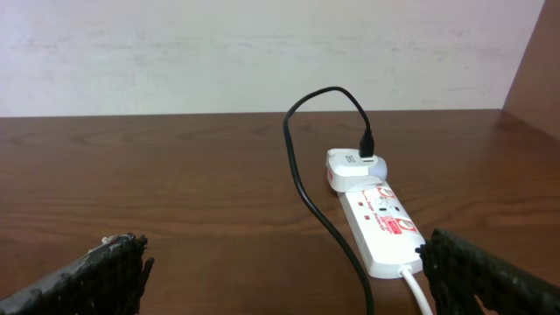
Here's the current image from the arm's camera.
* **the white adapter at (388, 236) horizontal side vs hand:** right
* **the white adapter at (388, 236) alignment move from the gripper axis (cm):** 11 right, 12 down
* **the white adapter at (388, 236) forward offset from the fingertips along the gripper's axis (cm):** 16
